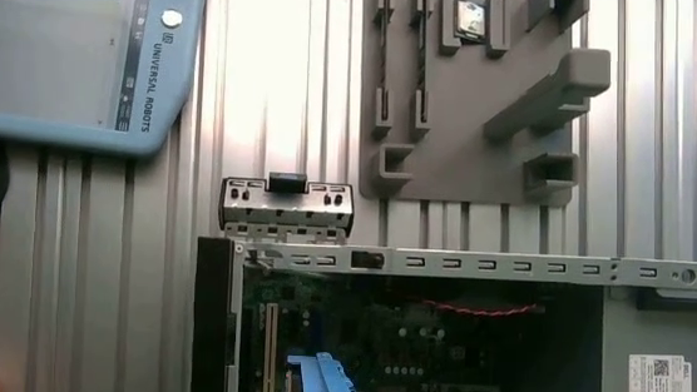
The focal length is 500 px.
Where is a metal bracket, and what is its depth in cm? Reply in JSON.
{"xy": [286, 206], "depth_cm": 33.2}
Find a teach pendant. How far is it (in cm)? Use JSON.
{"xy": [45, 49], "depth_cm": 43.0}
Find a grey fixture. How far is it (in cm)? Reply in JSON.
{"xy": [484, 87], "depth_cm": 47.6}
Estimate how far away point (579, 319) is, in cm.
34.0
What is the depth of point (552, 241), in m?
0.482
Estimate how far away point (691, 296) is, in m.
0.307
